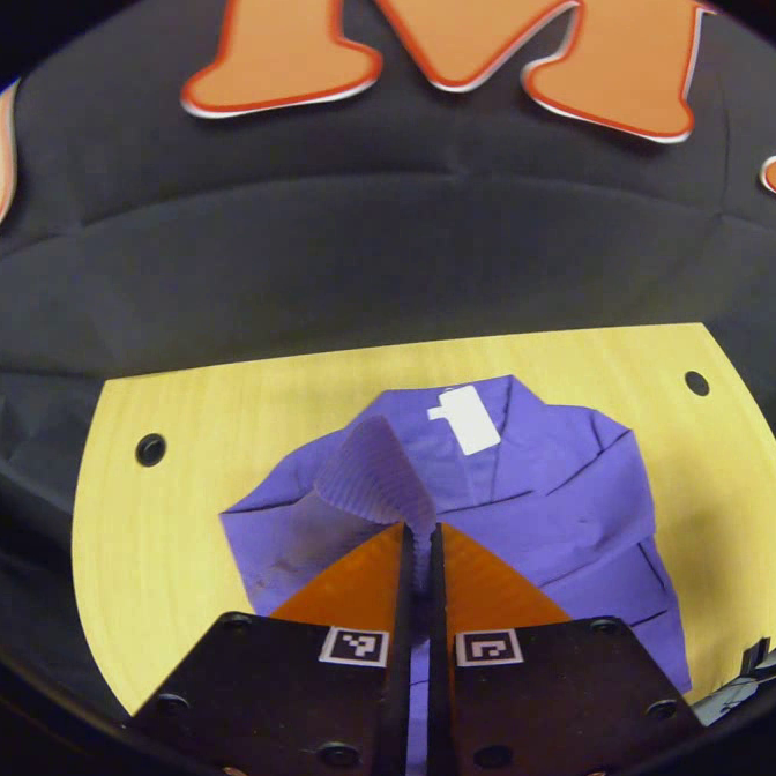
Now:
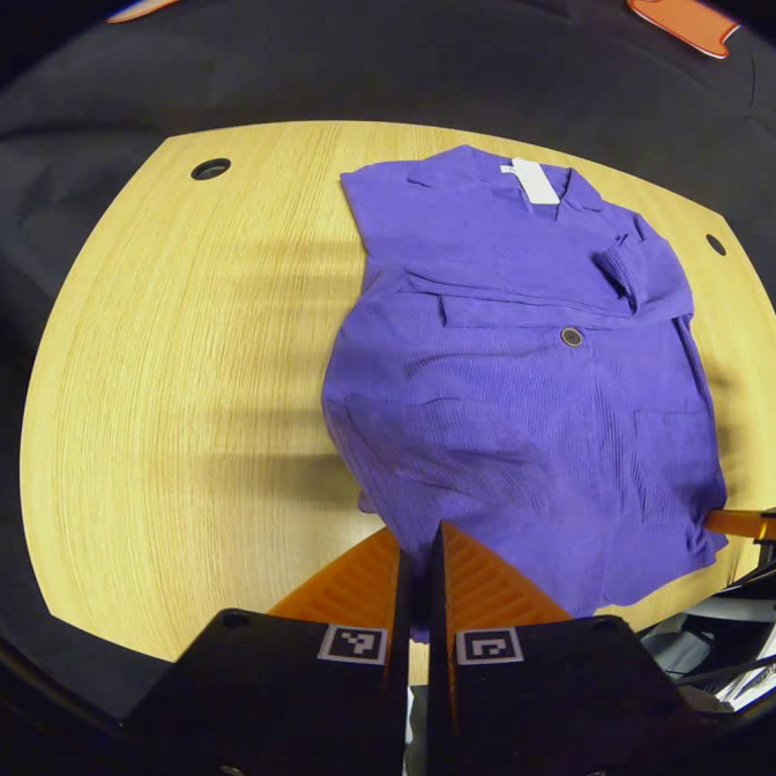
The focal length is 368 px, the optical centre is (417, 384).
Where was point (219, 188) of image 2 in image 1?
[164, 479]
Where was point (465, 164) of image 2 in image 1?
[392, 414]
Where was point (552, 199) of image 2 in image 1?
[491, 438]
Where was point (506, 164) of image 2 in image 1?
[434, 405]
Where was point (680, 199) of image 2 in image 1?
[650, 330]
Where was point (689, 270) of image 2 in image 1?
[661, 455]
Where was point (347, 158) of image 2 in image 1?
[271, 431]
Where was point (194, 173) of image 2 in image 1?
[138, 454]
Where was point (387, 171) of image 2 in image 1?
[310, 450]
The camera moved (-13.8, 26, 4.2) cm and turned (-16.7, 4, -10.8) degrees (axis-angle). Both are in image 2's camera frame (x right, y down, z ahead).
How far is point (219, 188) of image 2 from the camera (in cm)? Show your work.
Same point in image 1: (164, 479)
Lens distortion: too large to triangulate
Depth by eye ≈ 38.3 cm
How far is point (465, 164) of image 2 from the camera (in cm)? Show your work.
Same point in image 1: (392, 414)
Lens distortion: too large to triangulate
Depth by eye ≈ 44.8 cm
